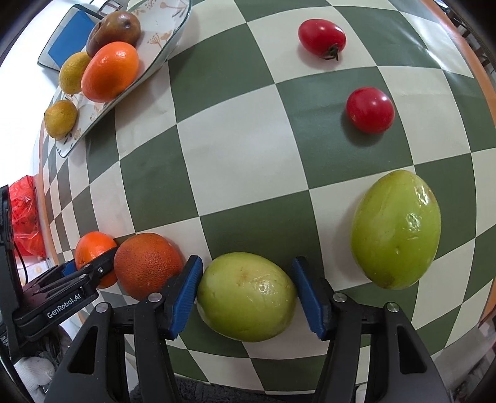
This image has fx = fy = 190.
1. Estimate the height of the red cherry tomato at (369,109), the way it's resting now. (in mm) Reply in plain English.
It's 20 mm tall.
